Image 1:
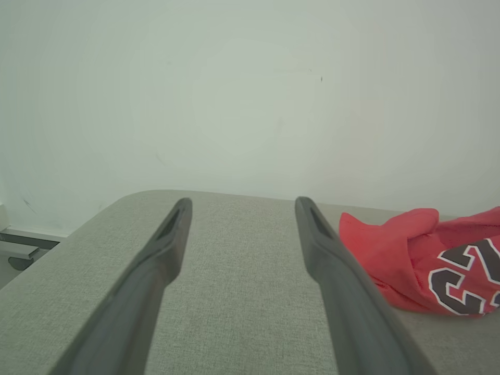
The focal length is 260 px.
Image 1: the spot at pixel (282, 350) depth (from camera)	0.23m
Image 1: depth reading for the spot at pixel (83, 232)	0.39m
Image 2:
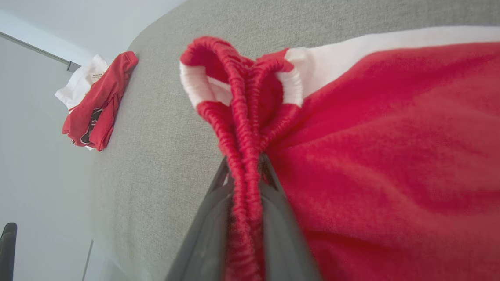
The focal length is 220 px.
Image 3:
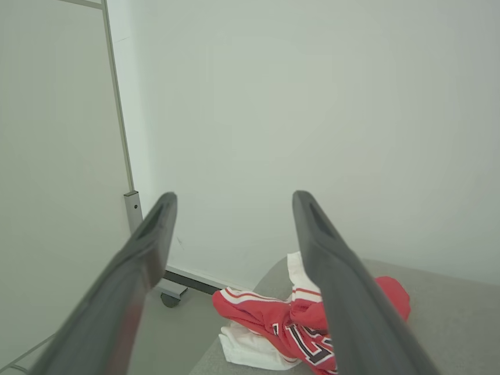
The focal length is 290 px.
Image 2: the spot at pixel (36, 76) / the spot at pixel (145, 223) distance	1.02m
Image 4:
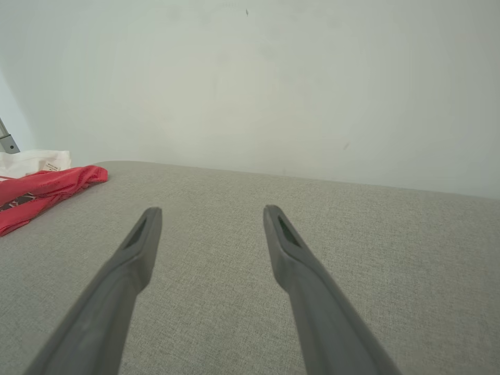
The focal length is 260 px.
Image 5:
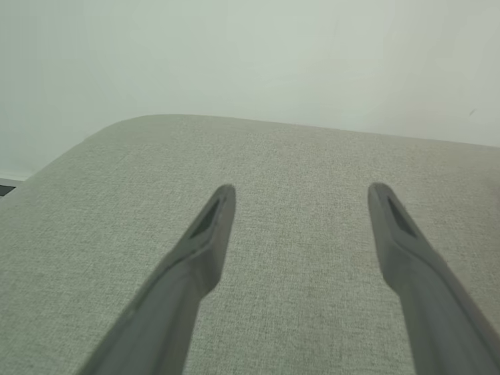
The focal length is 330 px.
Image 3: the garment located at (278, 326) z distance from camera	0.33m
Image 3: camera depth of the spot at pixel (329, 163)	0.68m
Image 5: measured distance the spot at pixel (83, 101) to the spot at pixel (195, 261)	0.74m
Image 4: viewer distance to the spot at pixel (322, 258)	0.24m
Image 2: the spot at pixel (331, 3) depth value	0.17m
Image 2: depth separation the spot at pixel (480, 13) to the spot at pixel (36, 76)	0.76m
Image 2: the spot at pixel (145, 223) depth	0.27m
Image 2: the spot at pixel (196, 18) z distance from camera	0.32m
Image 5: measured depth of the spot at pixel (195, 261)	0.08m
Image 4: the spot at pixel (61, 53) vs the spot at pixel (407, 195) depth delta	0.36m
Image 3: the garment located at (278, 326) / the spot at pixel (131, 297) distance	0.30m
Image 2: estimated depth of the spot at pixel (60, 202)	0.93m
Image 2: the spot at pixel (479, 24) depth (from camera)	0.11m
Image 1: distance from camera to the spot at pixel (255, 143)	0.66m
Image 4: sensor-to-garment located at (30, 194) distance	0.36m
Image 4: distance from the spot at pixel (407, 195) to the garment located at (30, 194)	0.54m
